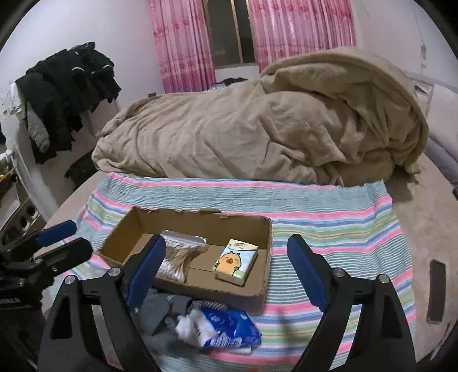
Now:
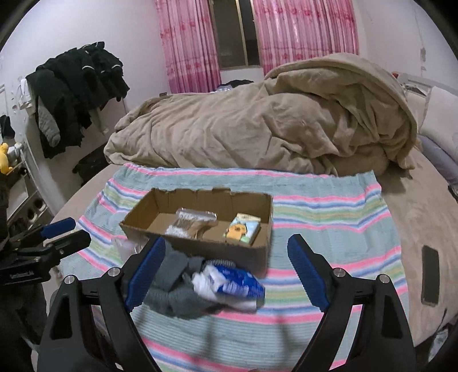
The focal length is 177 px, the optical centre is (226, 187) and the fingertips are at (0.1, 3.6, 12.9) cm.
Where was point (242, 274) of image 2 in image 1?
[235, 319]
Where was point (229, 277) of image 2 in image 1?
[219, 327]
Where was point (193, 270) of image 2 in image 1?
[177, 314]
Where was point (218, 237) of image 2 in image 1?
[208, 268]
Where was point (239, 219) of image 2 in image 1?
[232, 247]
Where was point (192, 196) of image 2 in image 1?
[177, 217]
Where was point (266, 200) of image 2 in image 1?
[263, 225]
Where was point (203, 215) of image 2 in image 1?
[190, 240]
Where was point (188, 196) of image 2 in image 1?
[173, 216]
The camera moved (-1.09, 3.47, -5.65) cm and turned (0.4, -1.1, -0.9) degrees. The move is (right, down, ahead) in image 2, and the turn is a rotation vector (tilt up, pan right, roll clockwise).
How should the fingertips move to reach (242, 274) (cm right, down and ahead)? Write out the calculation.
In image 1: (235, 319)
Lens distortion: too large to triangulate
Depth ≈ 21.6 cm
Right of the camera ≈ 2.2 cm
Down from the camera ≈ 11.6 cm
Offset = (right, down, depth) - fingertips = (2.2, 11.6, 21.6) - (0.1, 3.6, 12.9) = (2.1, 8.0, 8.7) cm
Is that point where the fingertips would close? no
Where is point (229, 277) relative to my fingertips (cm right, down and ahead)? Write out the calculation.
In image 1: (219, 327)
Lens distortion: too large to triangulate
Depth ≈ 19.6 cm
Right of the camera ≈ 0.4 cm
Down from the camera ≈ 11.0 cm
Offset = (right, down, depth) - fingertips = (0.4, 11.0, 19.6) - (0.1, 3.6, 12.9) = (0.3, 7.4, 6.7) cm
Is that point where the fingertips would close? no
